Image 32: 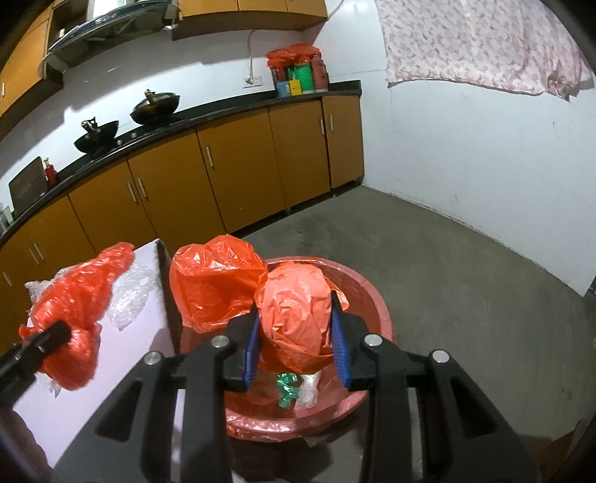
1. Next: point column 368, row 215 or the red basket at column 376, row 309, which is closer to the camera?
red basket at column 376, row 309
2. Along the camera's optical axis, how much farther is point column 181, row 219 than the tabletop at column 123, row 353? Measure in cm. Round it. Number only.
88
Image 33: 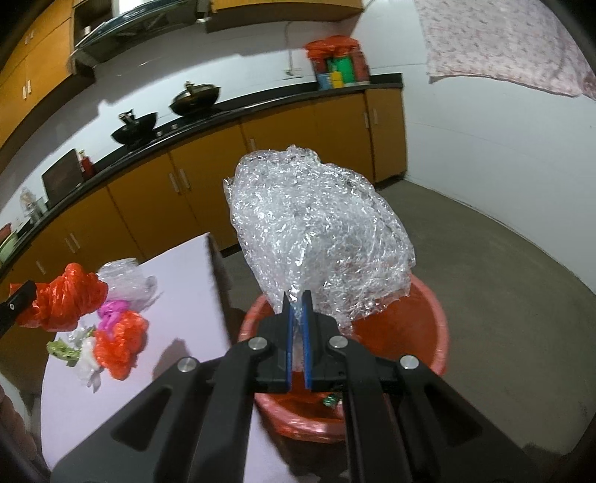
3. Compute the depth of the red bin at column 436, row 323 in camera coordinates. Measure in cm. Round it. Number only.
24
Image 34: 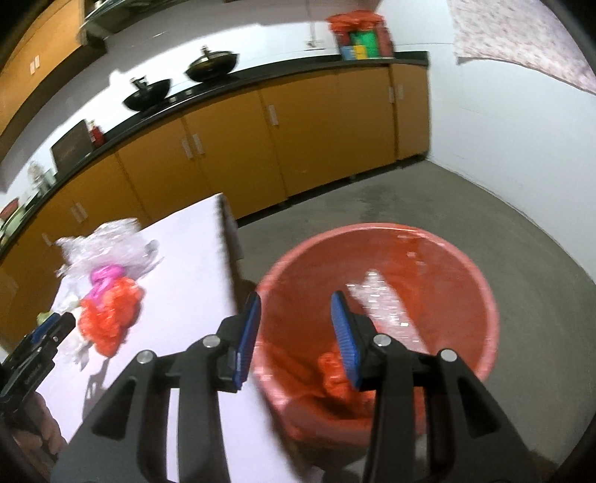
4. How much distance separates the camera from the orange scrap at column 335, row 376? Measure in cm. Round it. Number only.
25
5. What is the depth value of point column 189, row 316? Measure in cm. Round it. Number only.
24
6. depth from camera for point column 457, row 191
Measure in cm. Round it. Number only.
113
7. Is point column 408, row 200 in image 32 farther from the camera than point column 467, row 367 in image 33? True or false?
true
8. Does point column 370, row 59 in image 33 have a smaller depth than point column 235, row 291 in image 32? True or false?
false
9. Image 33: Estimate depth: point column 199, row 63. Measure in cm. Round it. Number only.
112
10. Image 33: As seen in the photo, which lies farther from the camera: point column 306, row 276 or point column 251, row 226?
point column 251, row 226
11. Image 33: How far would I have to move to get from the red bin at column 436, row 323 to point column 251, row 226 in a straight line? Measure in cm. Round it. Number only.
26
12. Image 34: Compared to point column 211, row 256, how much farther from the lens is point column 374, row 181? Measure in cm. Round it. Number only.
106
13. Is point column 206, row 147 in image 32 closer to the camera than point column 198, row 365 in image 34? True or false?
false
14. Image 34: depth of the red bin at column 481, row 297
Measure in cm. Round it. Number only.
19
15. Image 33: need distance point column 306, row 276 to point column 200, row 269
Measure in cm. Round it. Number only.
36
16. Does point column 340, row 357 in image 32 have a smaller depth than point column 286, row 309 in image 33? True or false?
true
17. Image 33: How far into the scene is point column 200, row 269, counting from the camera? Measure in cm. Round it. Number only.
42
